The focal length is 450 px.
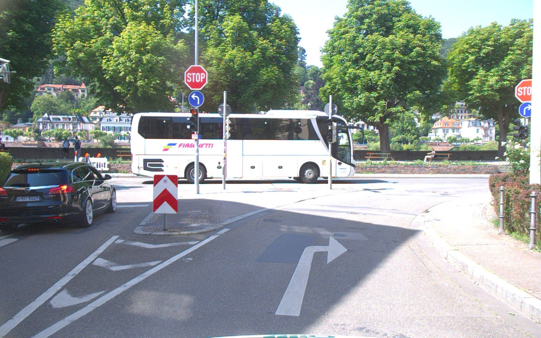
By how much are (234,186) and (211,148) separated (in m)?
2.46

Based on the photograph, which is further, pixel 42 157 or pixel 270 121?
pixel 42 157

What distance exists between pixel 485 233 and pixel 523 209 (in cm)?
107

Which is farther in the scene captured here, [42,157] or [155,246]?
[42,157]

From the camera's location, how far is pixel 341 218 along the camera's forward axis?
12305 mm

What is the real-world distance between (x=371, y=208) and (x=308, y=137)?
10.3m

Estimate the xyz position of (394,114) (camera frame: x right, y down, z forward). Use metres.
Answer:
(11.88, -4.90, 45.11)

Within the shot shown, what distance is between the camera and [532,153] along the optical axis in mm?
12104

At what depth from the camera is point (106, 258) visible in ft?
23.6

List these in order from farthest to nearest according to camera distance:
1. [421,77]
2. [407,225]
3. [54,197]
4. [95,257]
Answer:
[421,77] → [407,225] → [54,197] → [95,257]

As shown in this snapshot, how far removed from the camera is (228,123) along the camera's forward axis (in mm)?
20094

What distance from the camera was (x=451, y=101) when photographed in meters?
40.3

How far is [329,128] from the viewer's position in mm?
20734

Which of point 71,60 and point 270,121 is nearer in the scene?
point 270,121

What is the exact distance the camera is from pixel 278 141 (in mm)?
24249

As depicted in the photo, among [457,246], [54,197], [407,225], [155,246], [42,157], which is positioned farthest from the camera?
[42,157]

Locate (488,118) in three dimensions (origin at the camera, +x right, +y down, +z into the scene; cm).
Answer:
(2318, -495, 4930)

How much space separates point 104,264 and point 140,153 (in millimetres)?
16962

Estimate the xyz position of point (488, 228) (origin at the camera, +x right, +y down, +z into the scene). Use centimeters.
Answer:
(455, 126, 970)

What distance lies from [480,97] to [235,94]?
22.1 metres

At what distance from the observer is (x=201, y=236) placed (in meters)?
8.98

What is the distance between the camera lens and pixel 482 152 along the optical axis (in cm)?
4711

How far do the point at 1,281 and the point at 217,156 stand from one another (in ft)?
58.9
